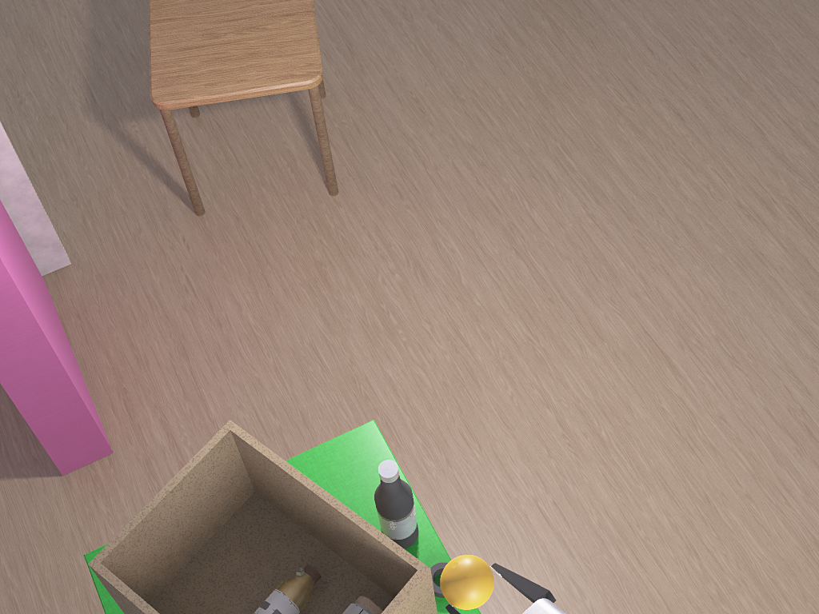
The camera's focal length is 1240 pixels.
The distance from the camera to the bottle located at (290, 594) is 6.4 feet.
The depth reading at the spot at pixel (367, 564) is 6.4 feet.
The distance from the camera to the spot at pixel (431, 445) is 10.0 feet.
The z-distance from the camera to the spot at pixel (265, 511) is 6.8 feet.
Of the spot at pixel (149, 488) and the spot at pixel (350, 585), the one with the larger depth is the spot at pixel (149, 488).
